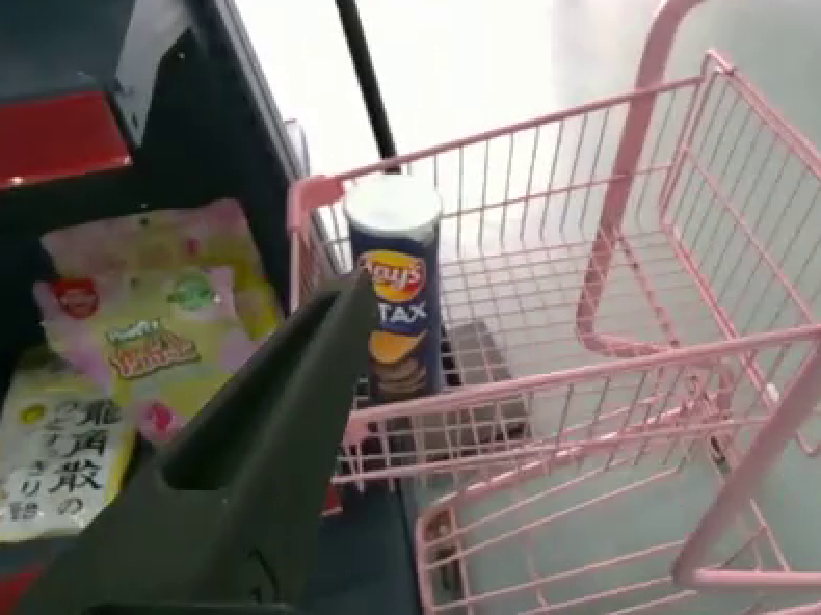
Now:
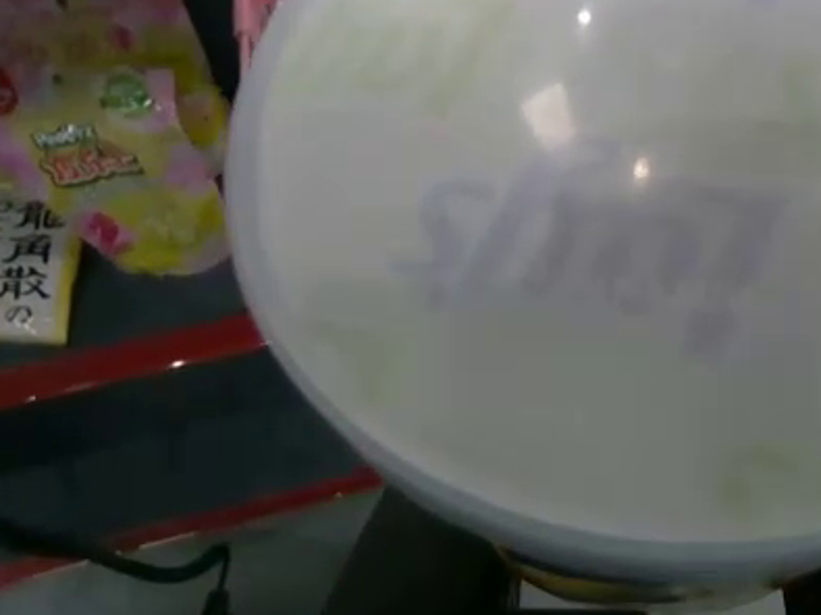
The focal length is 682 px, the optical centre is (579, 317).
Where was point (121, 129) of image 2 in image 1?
[184, 321]
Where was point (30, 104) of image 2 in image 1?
[108, 306]
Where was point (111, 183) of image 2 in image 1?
[169, 372]
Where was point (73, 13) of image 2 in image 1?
[153, 230]
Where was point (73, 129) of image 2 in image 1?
[143, 324]
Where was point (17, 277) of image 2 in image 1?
[73, 470]
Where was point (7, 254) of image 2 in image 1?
[66, 450]
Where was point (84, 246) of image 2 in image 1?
[138, 435]
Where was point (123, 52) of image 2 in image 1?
[191, 258]
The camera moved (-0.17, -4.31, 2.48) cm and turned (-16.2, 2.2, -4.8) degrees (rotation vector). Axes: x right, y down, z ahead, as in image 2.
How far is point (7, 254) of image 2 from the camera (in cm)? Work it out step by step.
Match in image 1: (66, 450)
Lens distortion: small
With the camera's turn undone = (66, 450) rotated by (16.2, -2.2, 4.8) degrees = (26, 211)
Shift in y = 211 − 254 = -43 px
Pixels from centre = 211 − 317 = -106 px
Depth = (focal length × move down − pixels from centre × move ahead) ÷ shift = (682 × (-4.31) − (-106) × 2.48) ÷ (-43) = (-2939.42 − (-262.88)) ÷ (-43) = -2676.54 ÷ (-43) = 62.2 cm
